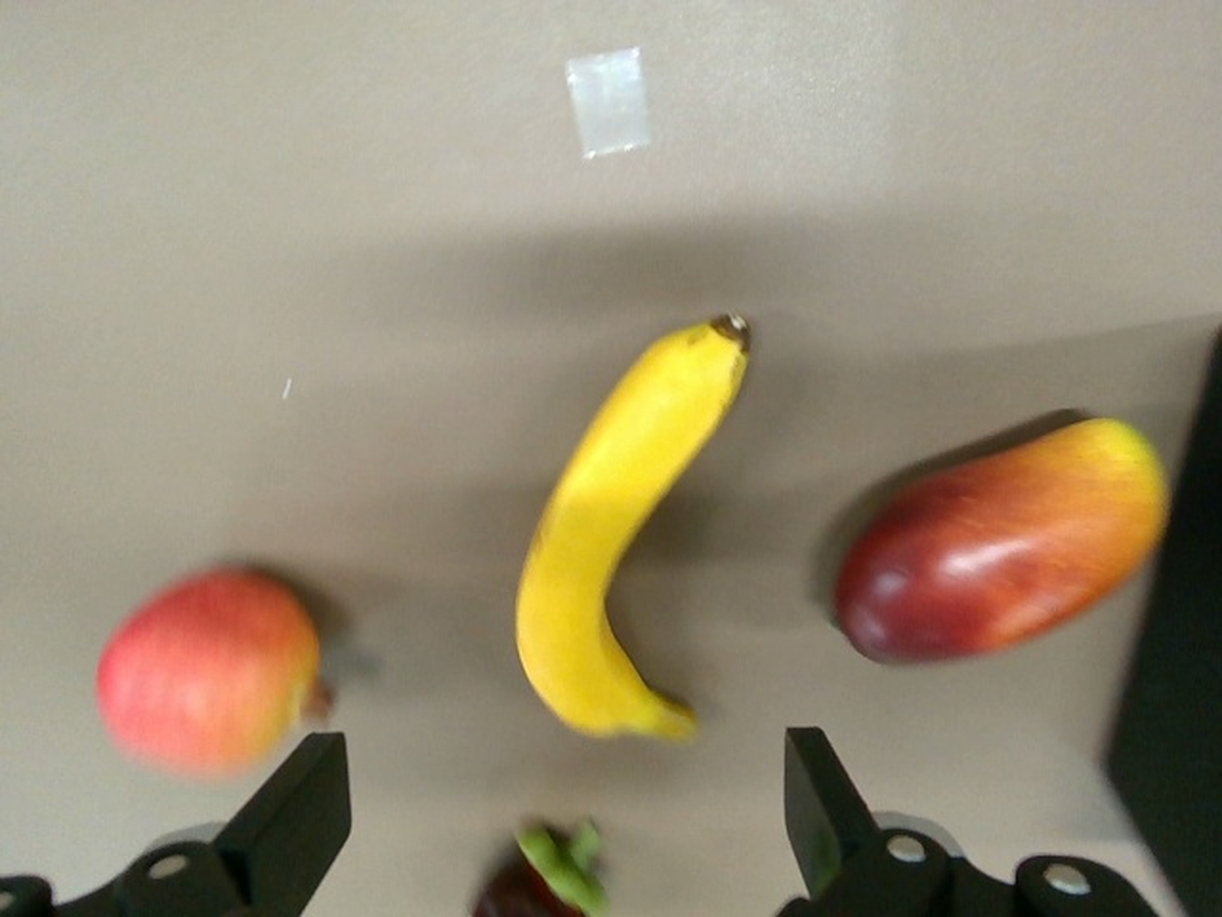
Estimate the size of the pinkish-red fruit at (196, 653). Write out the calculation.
True span: about 7.5 cm
Edges: (156, 597), (268, 754)
Span in pixels = sqrt((268 - 156)^2 + (754 - 597)^2) = 193 px
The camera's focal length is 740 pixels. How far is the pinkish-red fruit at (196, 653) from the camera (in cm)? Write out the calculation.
Depth = focal length * true span / span in pixels = 740 * 7.5 / 193 = 28.8 cm
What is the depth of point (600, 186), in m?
0.253
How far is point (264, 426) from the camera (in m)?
0.296
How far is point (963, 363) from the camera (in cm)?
27.0
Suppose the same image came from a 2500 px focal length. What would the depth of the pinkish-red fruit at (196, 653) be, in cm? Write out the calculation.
Depth = focal length * true span / span in pixels = 2500 * 7.5 / 193 = 97.2 cm
